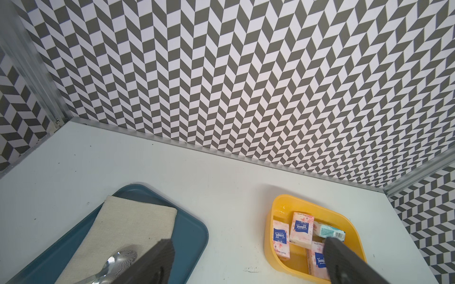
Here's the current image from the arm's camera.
Prompt: The beige cloth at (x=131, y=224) is on the left or the right of the end effector?
Response: left

Prompt: What's the distance between the gripper's fingertips and the blue tray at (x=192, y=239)?
Response: 30.6 cm

Prompt: distance camera the beige cloth
Response: 32.1 cm

